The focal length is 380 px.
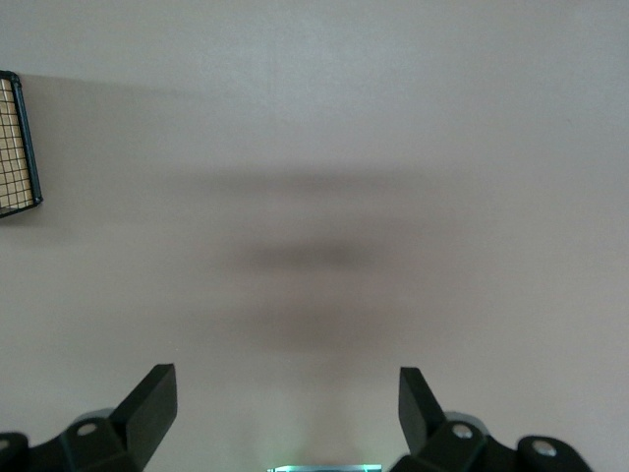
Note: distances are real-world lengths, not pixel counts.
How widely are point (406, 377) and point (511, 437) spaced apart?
0.633m

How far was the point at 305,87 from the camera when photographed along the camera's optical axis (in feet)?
1.492

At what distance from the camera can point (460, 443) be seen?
9.9 centimetres

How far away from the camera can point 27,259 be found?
512 millimetres

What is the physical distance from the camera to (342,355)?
0.571m

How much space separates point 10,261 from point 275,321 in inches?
14.56

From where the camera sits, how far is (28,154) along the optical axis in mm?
465

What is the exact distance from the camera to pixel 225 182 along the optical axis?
0.487m

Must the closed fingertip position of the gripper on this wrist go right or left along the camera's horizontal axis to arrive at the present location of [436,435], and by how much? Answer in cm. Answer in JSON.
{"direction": "right", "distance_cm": 4.4}

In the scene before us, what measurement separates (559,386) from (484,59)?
1.672 feet

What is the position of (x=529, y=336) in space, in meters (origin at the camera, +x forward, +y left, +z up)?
(0.569, -0.320, -0.150)

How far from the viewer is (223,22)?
1.417 feet

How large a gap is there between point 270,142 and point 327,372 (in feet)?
1.145

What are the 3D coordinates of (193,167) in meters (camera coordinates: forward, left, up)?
(0.481, 0.157, 0.088)

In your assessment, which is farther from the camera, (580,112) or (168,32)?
(580,112)

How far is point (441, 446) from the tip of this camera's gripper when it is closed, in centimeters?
7.8

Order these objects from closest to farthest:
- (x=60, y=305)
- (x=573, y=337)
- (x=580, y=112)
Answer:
(x=580, y=112), (x=60, y=305), (x=573, y=337)

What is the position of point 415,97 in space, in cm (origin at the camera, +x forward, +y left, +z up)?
(46.2, -12.0, 17.0)

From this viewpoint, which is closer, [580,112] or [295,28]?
[295,28]

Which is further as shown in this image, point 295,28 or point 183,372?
point 183,372

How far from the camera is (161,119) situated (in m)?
0.462

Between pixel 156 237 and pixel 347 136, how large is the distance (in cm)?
28.4

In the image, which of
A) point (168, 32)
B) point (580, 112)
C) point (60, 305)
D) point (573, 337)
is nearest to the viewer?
point (168, 32)

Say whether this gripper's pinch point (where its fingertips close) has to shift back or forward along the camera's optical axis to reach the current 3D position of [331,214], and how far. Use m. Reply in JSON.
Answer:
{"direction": "forward", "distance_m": 0.340}

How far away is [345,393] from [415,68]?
1.553ft

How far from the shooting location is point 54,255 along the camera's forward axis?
51.1 centimetres

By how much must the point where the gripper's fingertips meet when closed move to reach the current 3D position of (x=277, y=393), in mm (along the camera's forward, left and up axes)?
(425, 50, -183)
